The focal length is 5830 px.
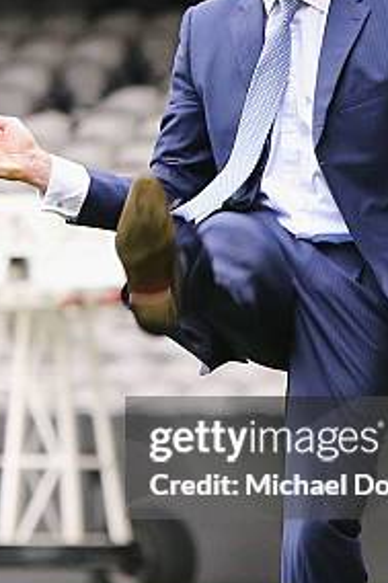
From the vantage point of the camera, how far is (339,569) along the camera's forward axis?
11.1m

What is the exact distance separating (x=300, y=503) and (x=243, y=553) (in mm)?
20471

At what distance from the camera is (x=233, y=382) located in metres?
34.0

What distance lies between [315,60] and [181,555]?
19.8 m

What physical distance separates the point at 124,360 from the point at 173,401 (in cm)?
2180

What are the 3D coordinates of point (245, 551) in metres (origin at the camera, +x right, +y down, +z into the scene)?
(0.28, 1.41, 31.60)

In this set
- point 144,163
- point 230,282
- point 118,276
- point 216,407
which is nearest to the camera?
point 230,282

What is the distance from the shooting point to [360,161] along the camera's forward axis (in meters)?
11.2

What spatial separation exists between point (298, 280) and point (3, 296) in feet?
66.4

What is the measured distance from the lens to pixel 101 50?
3996 centimetres

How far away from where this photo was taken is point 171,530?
1226 inches

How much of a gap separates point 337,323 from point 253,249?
215 millimetres

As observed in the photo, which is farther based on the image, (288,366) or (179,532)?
(179,532)

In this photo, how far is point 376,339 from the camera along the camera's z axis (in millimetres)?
11203

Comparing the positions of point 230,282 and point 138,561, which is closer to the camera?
point 230,282

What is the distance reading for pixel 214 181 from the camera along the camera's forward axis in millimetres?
11452

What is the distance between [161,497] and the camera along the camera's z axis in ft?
38.3

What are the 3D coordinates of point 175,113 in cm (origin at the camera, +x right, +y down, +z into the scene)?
(-4, -36, 1166)

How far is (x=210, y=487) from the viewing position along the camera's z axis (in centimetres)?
1146

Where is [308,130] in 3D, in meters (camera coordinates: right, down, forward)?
(0.22, -0.31, 11.36)

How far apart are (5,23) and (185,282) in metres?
30.9

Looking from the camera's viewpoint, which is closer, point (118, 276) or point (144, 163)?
point (118, 276)

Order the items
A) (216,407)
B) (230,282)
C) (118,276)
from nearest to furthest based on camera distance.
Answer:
(230,282)
(216,407)
(118,276)
